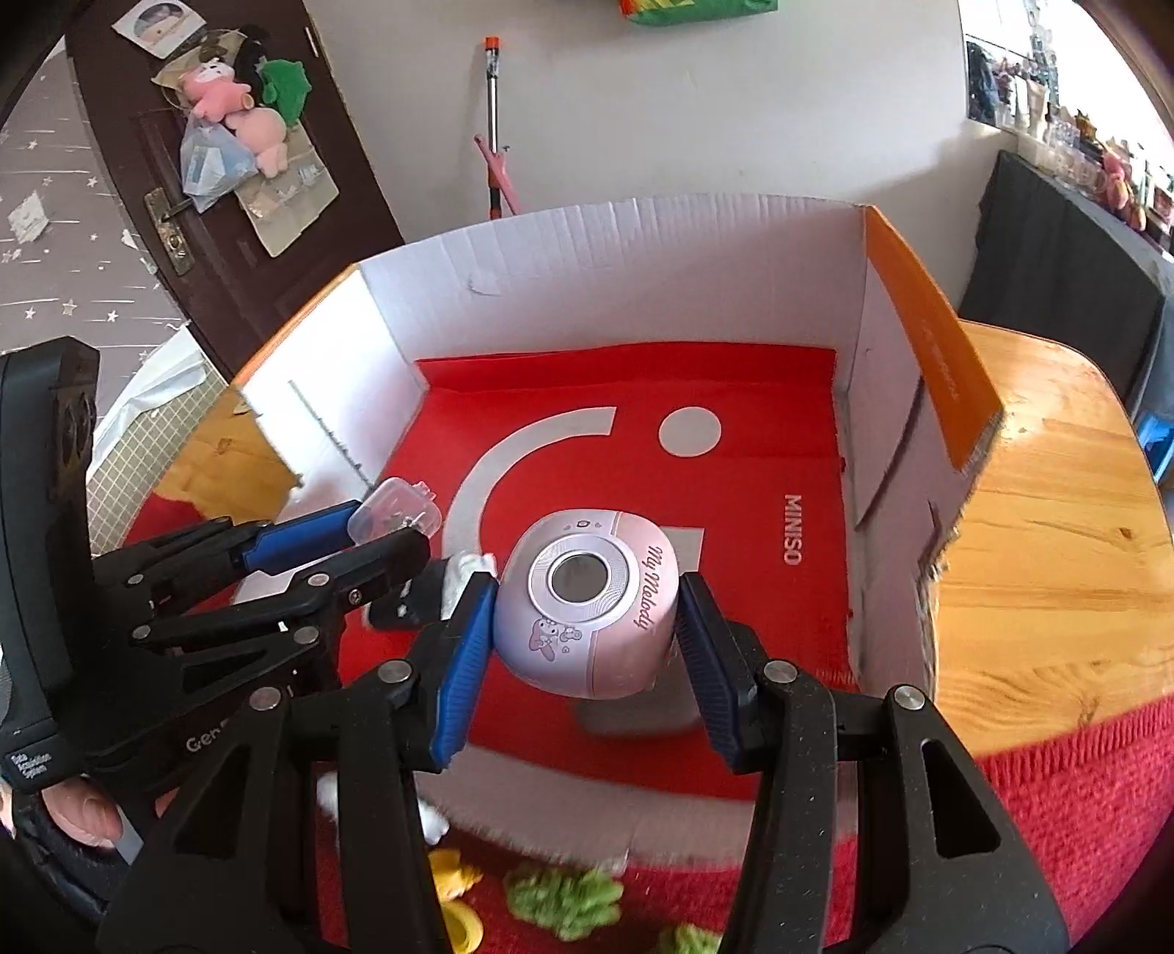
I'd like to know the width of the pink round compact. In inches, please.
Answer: 1.7
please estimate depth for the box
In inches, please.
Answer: 10.3
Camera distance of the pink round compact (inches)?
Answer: 3.9
